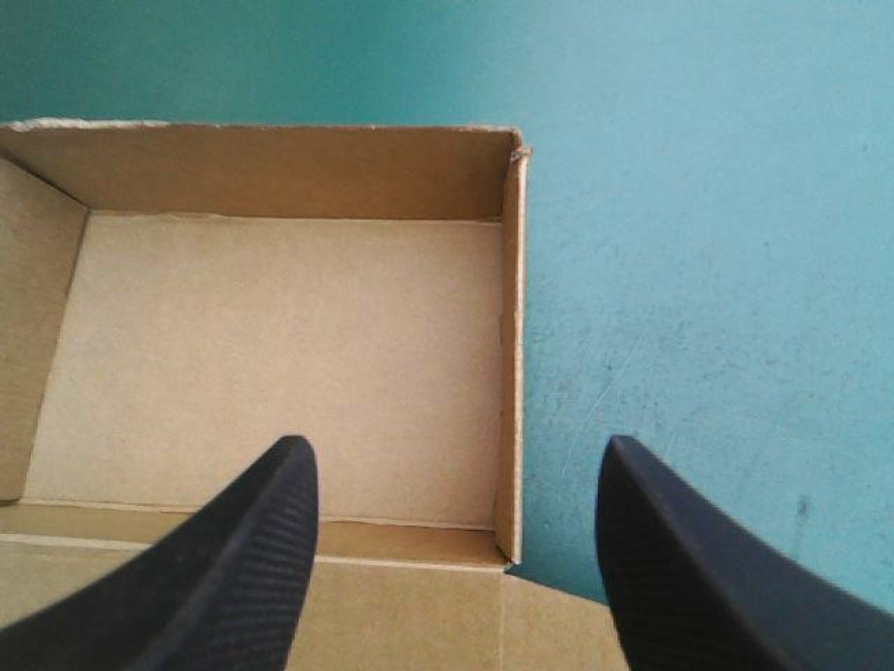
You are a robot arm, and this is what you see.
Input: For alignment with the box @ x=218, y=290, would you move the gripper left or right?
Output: Left
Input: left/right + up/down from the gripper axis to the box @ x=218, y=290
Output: 0.138 meters to the left, 0.066 meters down
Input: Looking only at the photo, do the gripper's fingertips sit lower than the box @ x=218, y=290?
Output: Yes
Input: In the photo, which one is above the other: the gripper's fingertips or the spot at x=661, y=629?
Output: The gripper's fingertips
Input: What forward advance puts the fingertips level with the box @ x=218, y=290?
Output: About 0.287 meters
